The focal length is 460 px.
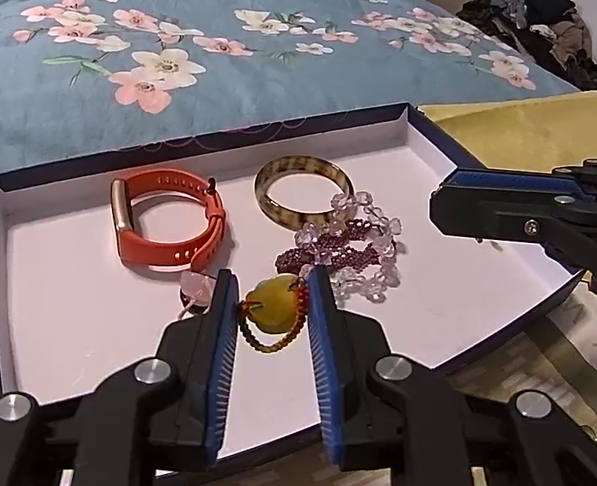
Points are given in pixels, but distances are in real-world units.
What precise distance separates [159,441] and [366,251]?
201mm

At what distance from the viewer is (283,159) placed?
30.0cm

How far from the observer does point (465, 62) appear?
72.5cm

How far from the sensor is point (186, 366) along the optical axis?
88 mm

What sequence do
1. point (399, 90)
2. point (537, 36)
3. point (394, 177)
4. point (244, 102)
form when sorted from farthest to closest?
point (537, 36)
point (399, 90)
point (244, 102)
point (394, 177)

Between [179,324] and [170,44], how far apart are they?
575mm

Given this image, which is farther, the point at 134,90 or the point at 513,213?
the point at 134,90

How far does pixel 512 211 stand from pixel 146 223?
194 millimetres

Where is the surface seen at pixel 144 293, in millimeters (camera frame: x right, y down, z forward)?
(-76, 27, 223)

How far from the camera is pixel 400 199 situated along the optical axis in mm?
302

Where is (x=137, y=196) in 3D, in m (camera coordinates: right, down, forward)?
(-0.097, -0.026, 0.268)

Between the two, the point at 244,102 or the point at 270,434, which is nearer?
the point at 270,434

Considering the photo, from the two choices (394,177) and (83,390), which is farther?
(394,177)

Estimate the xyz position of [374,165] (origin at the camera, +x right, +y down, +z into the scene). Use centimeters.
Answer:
(5.4, -5.4, 32.3)

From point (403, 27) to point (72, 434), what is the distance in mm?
906

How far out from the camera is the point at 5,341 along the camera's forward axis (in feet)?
0.600

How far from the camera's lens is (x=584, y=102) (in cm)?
46.4

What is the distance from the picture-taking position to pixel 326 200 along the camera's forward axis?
0.290 m

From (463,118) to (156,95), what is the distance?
0.316 meters

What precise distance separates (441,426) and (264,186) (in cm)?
23.2

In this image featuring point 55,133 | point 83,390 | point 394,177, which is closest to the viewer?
point 83,390

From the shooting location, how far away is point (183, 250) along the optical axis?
8.87 inches

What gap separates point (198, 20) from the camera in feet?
2.408
